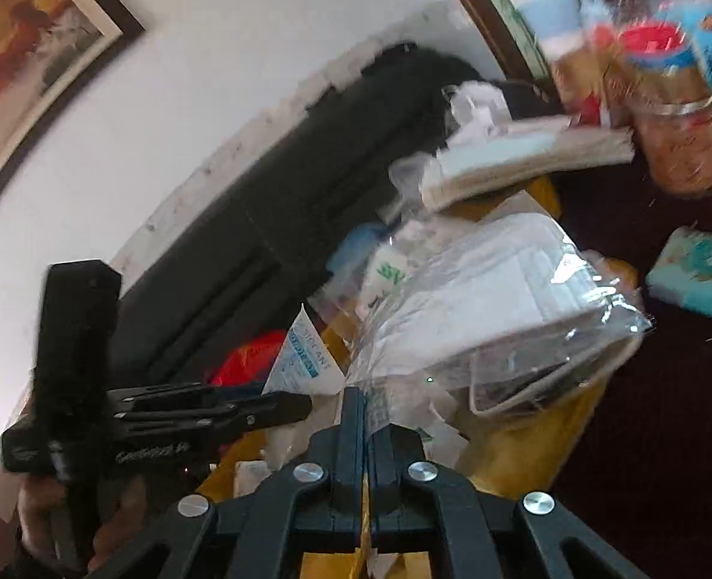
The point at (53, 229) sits 1078 mm from the camera.
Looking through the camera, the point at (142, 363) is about 1139 mm away.
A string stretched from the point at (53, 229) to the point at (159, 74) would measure 718 mm.
